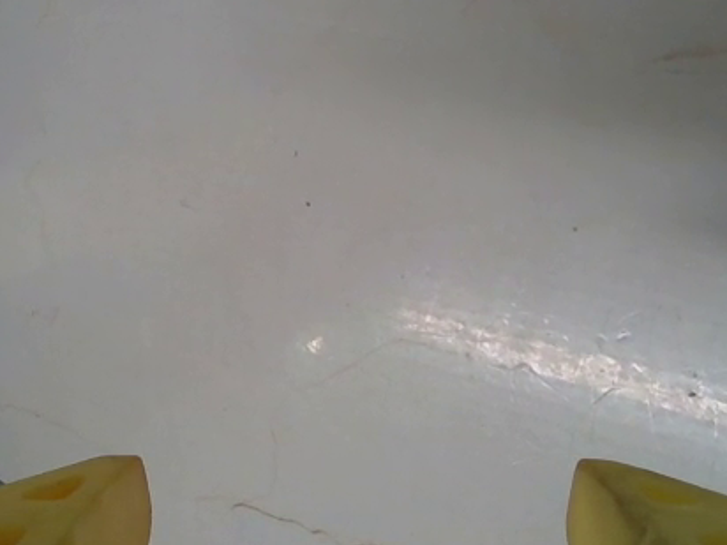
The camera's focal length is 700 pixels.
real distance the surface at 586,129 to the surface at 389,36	5 cm
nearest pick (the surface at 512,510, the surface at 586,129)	the surface at 586,129
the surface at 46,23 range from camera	23 cm
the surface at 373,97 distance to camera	16 cm
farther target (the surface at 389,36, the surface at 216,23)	the surface at 216,23
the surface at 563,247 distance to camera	15 cm
